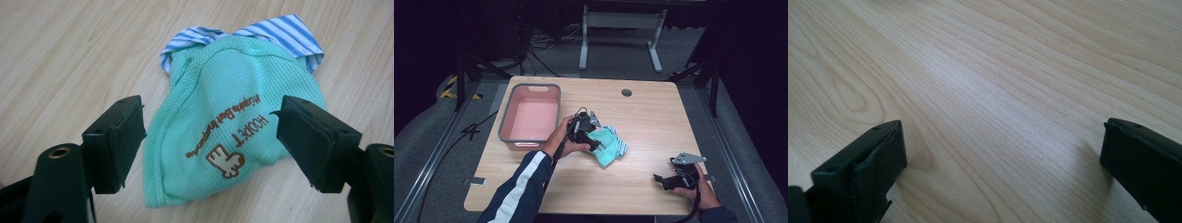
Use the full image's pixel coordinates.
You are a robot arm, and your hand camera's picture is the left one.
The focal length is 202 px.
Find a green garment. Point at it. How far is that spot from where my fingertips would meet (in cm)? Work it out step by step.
Where the fingertips would meet: pixel (215, 123), depth: about 11.2 cm
Green garment: pixel (228, 125), depth: about 13.9 cm
Ahead = object depth - fingertip depth = 13.9 - 11.2 = 2.7 cm
Right of the fingertips: about 1.1 cm
Down from the fingertips: about 0.4 cm
Straight-line distance = sqrt(ahead^2 + right^2 + down^2) = sqrt(2.7^2 + 1.1^2 + 0.4^2) = 2.9 cm
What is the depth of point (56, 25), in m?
0.249
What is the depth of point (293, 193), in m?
0.161
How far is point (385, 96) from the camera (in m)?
0.173
